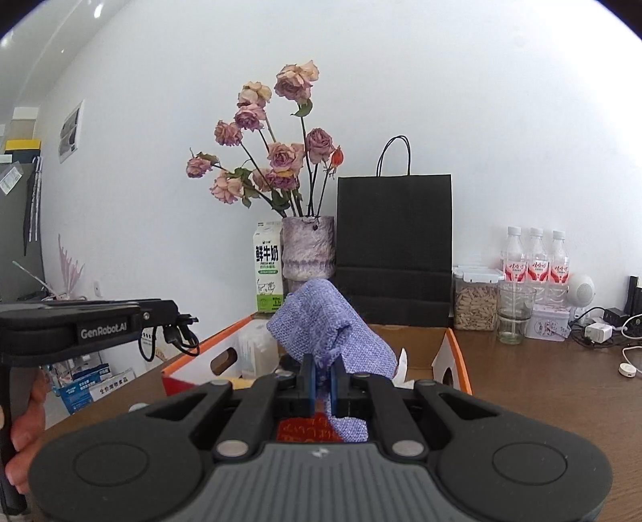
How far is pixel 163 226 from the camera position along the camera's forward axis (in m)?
0.994

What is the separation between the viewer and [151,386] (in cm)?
40.1

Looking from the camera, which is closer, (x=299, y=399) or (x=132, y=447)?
(x=132, y=447)

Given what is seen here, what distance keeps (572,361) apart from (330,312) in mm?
531

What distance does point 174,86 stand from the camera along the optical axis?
33.52 inches

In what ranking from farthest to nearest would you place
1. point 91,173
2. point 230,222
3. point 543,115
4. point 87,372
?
point 87,372
point 91,173
point 230,222
point 543,115

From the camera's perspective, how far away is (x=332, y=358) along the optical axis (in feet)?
0.432

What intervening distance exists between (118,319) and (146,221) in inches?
44.64

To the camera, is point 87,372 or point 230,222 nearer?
point 230,222

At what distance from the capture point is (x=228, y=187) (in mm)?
601

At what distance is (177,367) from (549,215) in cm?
81.1

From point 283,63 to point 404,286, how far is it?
28.94 inches

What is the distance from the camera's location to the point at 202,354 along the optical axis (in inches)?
14.67

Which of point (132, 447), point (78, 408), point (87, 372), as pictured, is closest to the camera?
point (132, 447)

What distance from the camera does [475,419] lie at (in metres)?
0.070

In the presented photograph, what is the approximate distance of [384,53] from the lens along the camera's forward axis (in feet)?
1.968

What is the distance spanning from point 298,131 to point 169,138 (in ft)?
1.781

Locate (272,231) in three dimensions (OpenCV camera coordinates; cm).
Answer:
(-12.6, -14.9, 73.9)

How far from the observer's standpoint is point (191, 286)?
1000mm

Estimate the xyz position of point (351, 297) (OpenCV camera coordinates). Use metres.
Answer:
(0.065, 0.016, 0.669)

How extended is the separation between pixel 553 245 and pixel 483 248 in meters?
0.187

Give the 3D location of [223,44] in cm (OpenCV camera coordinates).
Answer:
(-34.9, -86.7, 74.6)

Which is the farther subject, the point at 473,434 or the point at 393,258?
the point at 393,258
